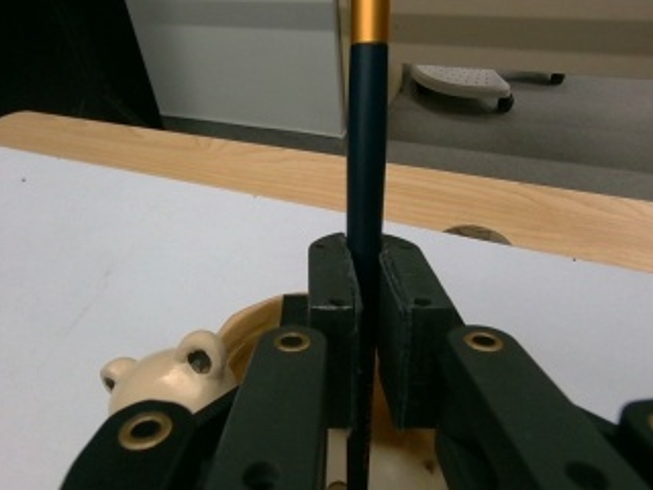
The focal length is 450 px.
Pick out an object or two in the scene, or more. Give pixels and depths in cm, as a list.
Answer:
- dark pen [366, 131]: 9.0 cm

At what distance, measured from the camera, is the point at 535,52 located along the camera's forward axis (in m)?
1.19

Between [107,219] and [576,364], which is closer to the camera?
[576,364]

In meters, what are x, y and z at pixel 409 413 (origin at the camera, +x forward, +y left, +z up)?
(0.081, -0.015, -0.031)

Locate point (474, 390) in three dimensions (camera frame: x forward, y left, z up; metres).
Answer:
(0.062, -0.021, -0.020)

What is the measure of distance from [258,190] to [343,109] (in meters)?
1.13

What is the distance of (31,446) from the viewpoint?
18.5cm

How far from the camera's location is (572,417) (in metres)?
0.06

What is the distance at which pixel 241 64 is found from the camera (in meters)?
1.41

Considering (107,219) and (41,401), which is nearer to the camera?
(41,401)

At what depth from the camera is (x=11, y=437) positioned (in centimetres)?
18.9

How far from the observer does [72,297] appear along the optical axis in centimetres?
25.0

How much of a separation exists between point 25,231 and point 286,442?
0.33 m

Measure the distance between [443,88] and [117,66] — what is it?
3.744 feet

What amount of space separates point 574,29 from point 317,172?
3.598 feet

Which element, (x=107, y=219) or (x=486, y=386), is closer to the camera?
(x=486, y=386)

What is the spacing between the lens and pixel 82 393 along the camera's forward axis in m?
0.20

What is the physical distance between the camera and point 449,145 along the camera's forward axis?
5.099ft
